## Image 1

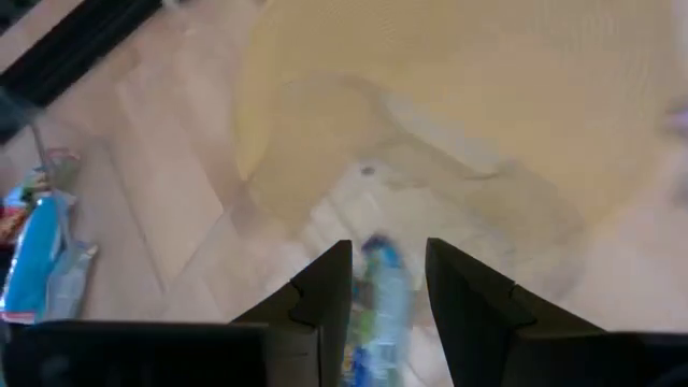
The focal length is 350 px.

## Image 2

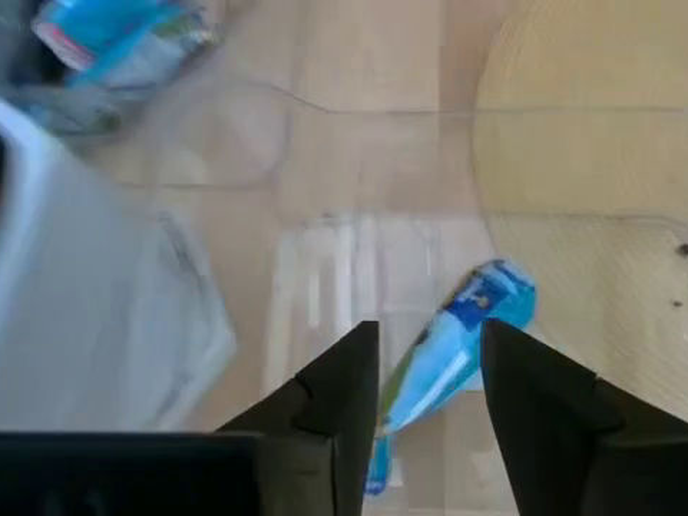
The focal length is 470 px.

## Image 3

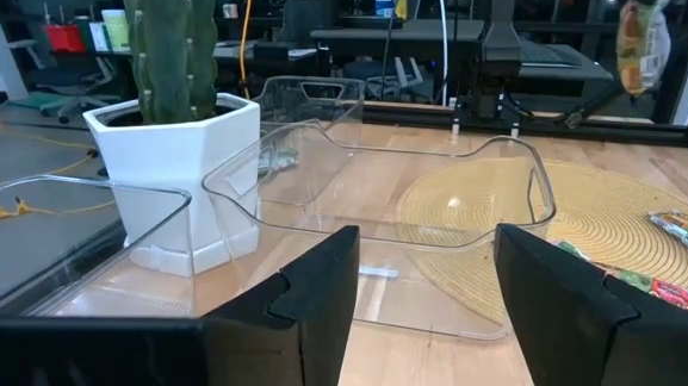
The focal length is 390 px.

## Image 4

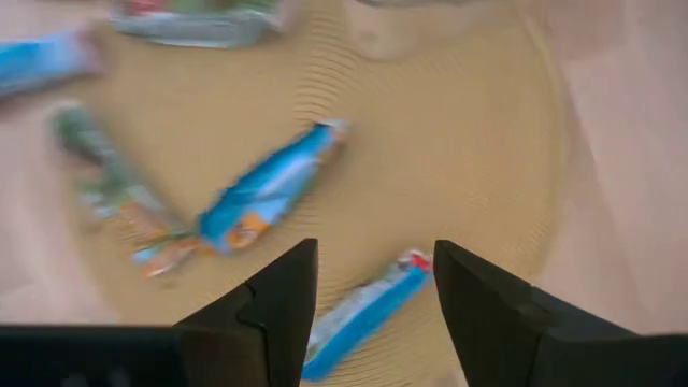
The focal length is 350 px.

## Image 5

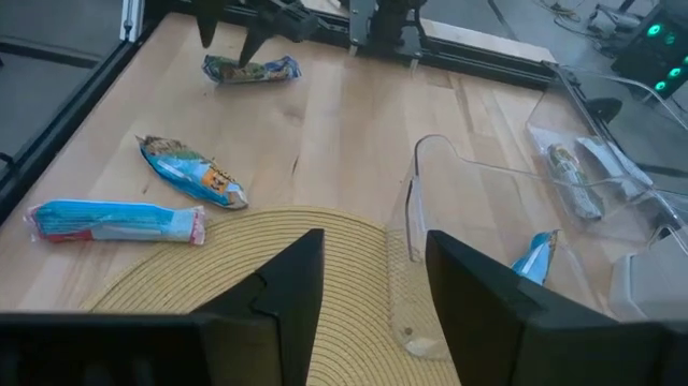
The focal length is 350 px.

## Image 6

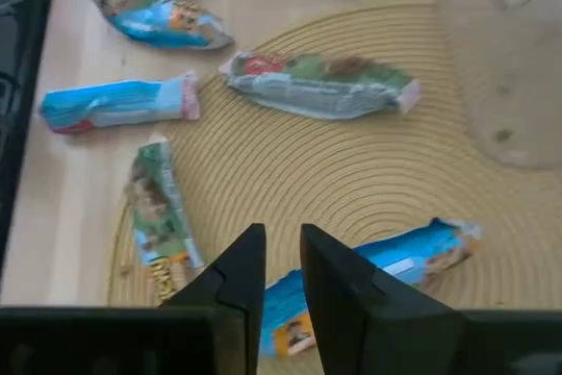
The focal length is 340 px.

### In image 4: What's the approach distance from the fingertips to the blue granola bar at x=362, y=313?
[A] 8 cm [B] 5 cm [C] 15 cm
A

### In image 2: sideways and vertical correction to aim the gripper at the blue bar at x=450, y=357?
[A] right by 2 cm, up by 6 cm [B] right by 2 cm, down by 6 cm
B

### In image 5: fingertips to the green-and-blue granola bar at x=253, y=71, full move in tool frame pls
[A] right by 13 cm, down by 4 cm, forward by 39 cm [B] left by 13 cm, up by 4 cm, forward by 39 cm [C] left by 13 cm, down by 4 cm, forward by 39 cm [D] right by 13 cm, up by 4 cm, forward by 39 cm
B

